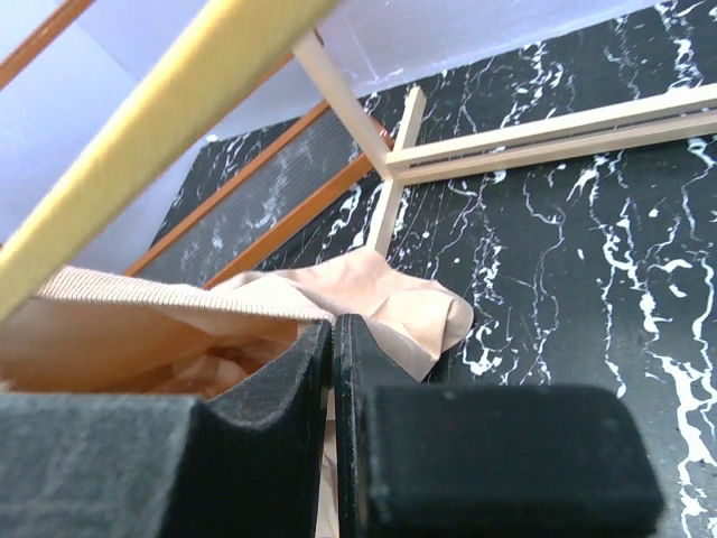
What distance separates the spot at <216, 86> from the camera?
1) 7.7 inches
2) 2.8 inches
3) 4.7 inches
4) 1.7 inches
2
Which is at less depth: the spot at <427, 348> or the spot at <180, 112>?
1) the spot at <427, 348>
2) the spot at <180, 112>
2
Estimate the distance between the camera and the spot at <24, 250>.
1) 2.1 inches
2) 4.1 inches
2
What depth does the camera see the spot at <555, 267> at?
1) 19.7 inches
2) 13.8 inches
2
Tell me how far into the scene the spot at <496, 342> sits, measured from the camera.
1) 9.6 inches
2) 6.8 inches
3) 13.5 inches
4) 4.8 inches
3
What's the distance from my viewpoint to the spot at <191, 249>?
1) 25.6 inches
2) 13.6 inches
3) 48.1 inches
1
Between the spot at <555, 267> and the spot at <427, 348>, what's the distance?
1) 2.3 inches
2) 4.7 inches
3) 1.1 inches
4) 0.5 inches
2
